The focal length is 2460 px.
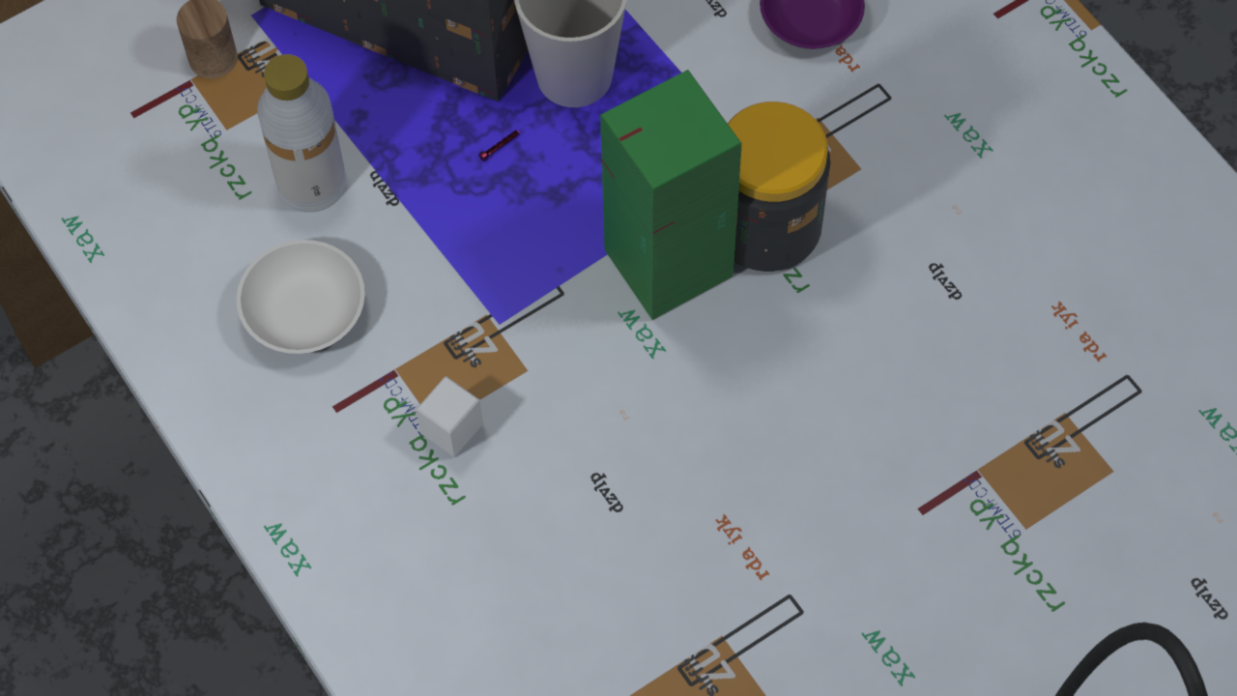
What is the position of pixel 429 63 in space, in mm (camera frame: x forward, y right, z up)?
(1871, -144, 216)

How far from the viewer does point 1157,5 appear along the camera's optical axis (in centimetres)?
298.1

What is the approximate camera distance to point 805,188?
5.622 ft

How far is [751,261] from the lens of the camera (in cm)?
179.2

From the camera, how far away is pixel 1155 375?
69.60 inches

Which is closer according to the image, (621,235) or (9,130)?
(621,235)

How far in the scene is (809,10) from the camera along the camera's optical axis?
6.251 feet

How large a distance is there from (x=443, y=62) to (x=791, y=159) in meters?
0.304

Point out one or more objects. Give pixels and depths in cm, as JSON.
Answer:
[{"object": "bowl", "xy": [301, 296], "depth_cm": 179.8}, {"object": "cylinder", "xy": [207, 38], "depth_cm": 183.9}]

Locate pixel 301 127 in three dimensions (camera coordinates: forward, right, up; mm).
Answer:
(1735, -224, 156)

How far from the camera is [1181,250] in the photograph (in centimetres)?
181.3

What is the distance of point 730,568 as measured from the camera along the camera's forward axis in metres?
1.705

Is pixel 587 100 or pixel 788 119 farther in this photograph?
pixel 587 100

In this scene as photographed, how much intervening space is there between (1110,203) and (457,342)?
0.496m

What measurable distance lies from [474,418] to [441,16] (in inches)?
11.88

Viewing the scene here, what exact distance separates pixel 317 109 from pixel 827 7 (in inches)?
16.60

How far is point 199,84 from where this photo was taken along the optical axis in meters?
1.885
